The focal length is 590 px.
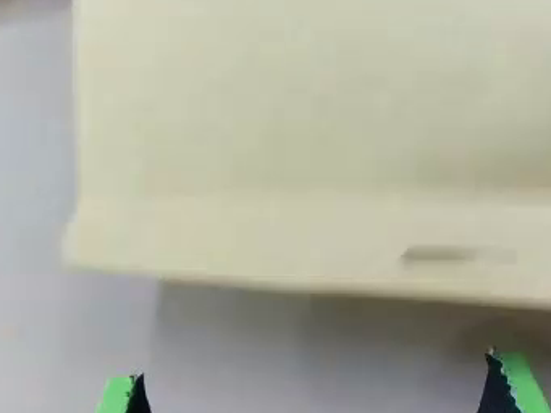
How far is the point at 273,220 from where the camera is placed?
0.422 feet

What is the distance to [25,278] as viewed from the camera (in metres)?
0.261

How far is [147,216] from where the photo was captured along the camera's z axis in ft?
0.482

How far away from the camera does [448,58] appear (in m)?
0.119

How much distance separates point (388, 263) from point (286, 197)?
3.4 centimetres

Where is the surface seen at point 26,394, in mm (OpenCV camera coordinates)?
(-113, 84, 238)

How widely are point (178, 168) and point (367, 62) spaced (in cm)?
5.6

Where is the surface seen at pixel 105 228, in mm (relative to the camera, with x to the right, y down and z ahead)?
(-45, 6, 151)

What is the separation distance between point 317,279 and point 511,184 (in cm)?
4.3

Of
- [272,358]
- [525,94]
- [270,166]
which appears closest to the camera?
[525,94]

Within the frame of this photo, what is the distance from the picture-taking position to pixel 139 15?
0.163m

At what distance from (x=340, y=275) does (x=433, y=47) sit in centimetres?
5.3

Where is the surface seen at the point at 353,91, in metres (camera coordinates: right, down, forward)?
(0.017, -0.026, 0.128)

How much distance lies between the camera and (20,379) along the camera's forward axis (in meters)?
0.243

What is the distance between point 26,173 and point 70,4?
10.9 cm

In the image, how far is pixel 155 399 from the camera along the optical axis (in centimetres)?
21.3

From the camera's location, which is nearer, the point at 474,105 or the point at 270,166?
the point at 474,105

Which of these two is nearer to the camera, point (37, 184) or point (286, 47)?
point (286, 47)

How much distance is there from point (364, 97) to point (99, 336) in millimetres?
161

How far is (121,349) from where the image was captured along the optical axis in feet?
0.743

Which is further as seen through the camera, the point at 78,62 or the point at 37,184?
the point at 37,184

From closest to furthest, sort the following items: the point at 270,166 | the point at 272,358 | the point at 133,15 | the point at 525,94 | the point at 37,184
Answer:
1. the point at 525,94
2. the point at 270,166
3. the point at 133,15
4. the point at 272,358
5. the point at 37,184

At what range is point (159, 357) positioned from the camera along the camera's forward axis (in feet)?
0.718
